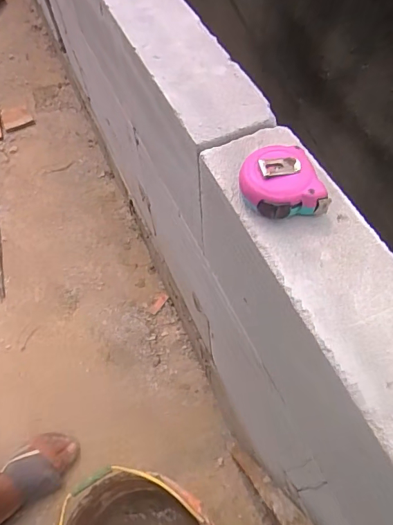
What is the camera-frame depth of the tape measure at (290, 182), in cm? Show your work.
Opposite edges: (239, 188), (326, 188)
True size across the view ~ 7.6 cm
Size in the image = 326 - 239 = 87 px
Focal length ~ 420 px
Depth = focal length * true size / size in the image = 420 * 7.6 / 87 = 36.7 cm
